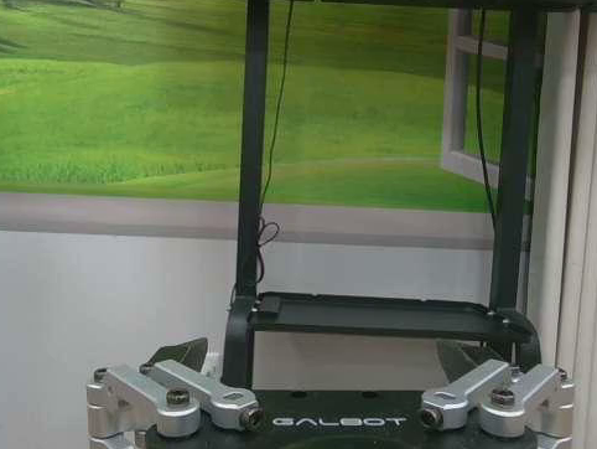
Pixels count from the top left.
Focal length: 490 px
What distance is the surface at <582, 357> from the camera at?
approx. 96.4 centimetres
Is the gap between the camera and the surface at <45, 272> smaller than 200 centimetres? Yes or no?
yes
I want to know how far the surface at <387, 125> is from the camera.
approx. 107.7 centimetres
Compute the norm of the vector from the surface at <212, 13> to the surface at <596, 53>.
approx. 78.4 centimetres
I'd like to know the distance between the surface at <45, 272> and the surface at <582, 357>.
approx. 115.4 centimetres
